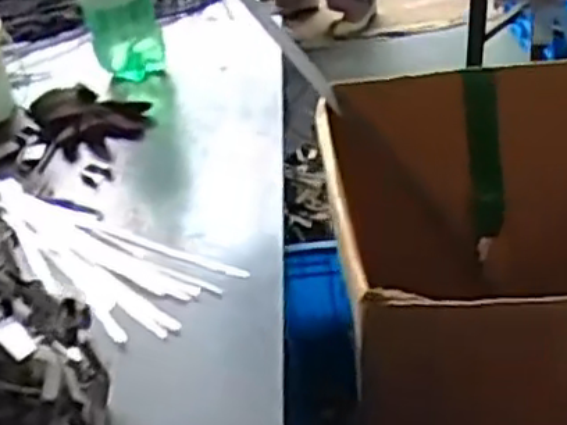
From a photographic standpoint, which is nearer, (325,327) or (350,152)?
(350,152)

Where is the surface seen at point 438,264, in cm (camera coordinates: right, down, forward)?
(24.9, 8.4, 141.9)

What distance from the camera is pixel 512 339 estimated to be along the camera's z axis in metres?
0.921

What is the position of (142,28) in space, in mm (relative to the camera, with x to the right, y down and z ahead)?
(-219, -290, 1419)

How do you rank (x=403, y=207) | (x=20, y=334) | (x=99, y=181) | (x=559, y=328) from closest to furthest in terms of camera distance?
(x=20, y=334) → (x=559, y=328) → (x=99, y=181) → (x=403, y=207)

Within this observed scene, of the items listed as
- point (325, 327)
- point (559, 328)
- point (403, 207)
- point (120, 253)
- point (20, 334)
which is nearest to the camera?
point (20, 334)

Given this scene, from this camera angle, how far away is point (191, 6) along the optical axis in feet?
5.496

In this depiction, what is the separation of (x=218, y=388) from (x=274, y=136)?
45.7 cm

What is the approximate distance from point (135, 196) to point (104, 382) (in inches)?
15.42

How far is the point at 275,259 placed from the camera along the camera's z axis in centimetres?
103.0

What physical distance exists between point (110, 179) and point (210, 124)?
16.8cm

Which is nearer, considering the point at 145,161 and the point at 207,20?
the point at 145,161

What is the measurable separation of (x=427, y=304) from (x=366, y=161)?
435 mm

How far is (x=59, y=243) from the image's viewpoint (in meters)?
1.106

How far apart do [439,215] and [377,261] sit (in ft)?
0.399

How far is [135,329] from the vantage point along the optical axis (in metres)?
0.963

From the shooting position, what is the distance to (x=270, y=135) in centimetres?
127.0

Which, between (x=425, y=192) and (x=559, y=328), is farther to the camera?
(x=425, y=192)

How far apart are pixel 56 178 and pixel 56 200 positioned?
68 millimetres

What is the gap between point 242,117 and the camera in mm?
1299

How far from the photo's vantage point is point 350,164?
129.8cm

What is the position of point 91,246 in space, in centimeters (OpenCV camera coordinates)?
(-22.5, 3.9, 109.7)

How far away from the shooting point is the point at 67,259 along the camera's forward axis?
3.542 ft
